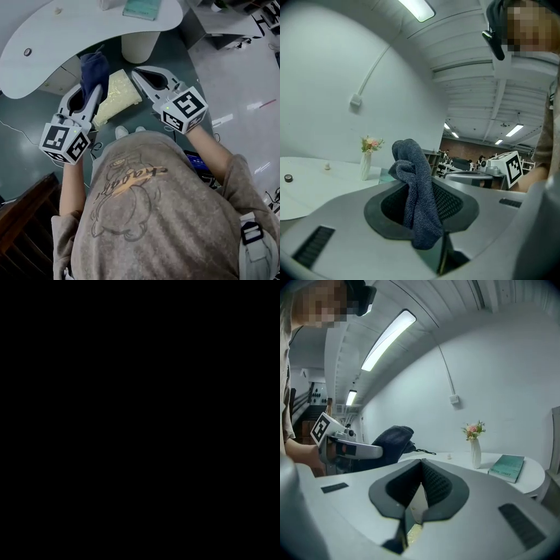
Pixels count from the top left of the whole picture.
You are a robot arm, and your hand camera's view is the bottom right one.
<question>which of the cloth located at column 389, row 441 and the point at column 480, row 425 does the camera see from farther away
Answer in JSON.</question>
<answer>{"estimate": "point at column 480, row 425"}</answer>
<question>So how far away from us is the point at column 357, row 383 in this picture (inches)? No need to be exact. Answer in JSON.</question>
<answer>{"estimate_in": 78}</answer>
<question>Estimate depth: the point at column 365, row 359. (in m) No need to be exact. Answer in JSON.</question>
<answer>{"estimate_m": 0.97}</answer>
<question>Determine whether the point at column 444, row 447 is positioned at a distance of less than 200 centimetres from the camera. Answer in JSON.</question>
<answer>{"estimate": true}</answer>
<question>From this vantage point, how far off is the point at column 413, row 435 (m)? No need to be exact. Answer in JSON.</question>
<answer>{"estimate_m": 1.24}</answer>
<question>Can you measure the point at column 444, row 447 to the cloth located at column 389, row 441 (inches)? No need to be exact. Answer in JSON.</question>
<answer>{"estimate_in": 35}</answer>
